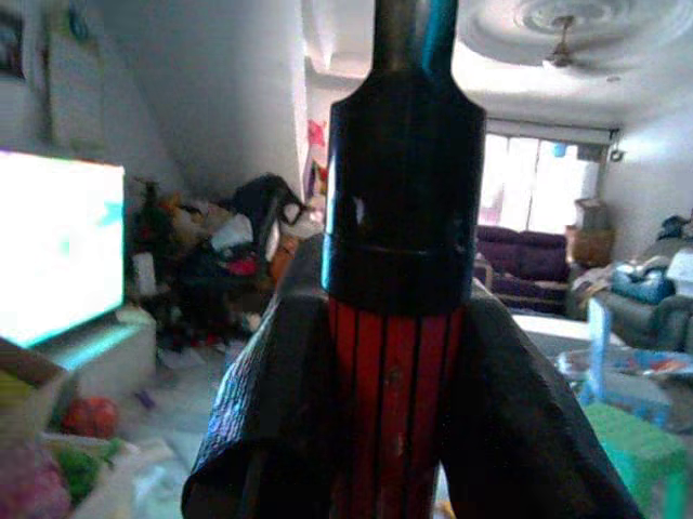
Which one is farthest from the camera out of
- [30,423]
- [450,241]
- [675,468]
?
[675,468]

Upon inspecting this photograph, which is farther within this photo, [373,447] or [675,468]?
[675,468]

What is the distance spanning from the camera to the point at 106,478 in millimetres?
841

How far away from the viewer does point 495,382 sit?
0.064 metres

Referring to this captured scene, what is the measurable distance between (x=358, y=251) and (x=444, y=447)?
3.7 cm

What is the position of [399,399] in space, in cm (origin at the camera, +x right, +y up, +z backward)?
(0.7, -2.1, -6.7)

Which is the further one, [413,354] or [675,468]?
[675,468]

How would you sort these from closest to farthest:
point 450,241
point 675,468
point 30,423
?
1. point 450,241
2. point 30,423
3. point 675,468

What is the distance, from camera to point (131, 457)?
2.975 feet

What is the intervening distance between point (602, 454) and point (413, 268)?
0.113 ft

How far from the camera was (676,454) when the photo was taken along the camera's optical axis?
1085 mm

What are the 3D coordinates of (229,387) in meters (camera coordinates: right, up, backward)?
(-0.017, -0.018, -0.063)

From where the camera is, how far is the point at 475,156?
6.3cm

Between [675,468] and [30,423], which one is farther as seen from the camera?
[675,468]

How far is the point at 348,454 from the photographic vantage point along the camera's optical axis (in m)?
0.072

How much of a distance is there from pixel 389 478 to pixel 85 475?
0.980 metres

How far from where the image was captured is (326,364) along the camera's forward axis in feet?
0.215

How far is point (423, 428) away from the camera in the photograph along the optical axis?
0.069 meters

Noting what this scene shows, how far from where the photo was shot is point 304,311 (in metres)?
0.070

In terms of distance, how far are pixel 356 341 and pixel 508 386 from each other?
2.2 cm

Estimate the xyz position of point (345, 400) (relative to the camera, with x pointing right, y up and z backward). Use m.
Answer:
(-0.001, -0.022, -0.070)

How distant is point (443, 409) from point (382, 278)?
0.025m
